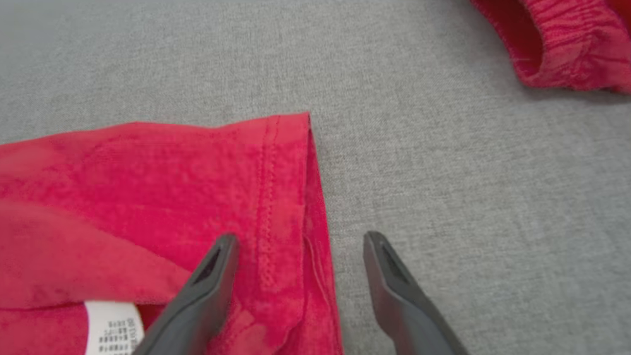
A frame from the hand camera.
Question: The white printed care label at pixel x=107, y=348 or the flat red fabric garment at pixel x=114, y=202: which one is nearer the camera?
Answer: white printed care label

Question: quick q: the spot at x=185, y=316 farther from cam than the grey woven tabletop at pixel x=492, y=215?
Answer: no

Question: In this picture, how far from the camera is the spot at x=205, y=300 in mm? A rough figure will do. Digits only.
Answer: 74

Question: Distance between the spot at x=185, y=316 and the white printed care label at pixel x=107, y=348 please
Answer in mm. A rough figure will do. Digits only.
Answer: 41

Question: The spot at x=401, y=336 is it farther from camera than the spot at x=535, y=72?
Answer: no

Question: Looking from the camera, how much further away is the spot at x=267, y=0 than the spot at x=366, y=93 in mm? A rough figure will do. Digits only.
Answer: 52

